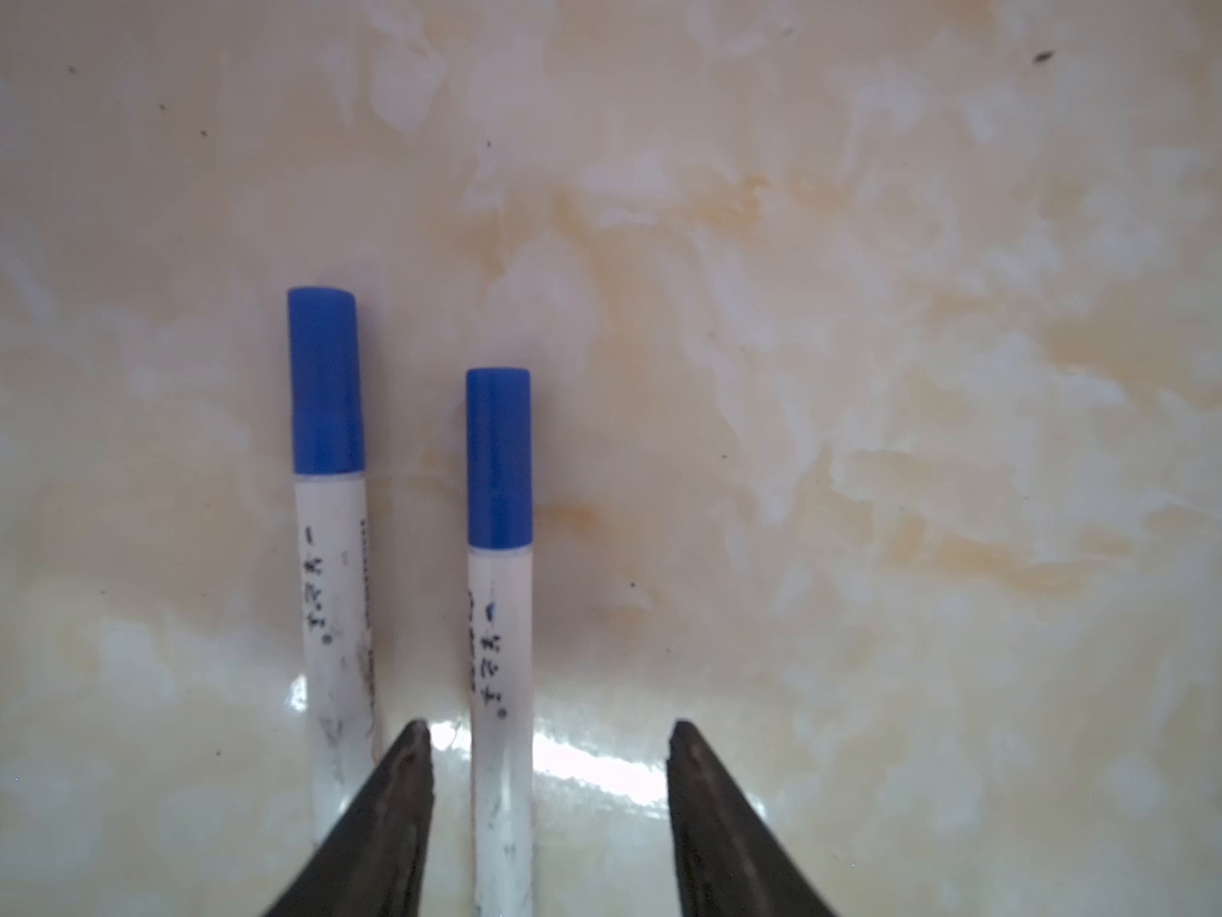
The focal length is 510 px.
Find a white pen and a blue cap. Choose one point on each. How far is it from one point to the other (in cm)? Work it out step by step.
White pen: at (323, 310), depth: about 9.9 cm
Blue cap: at (501, 491), depth: about 10.5 cm
Difference in the image plane: about 4.7 cm
Depth difference = 10.5 - 9.9 = 0.6 cm
Straight-line distance = sqrt(difference in the image plane^2 + depth difference^2) = sqrt(4.7^2 + 0.6^2) = 4.7 cm
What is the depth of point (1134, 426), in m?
0.12
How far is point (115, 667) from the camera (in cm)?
11.5
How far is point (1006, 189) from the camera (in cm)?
11.4
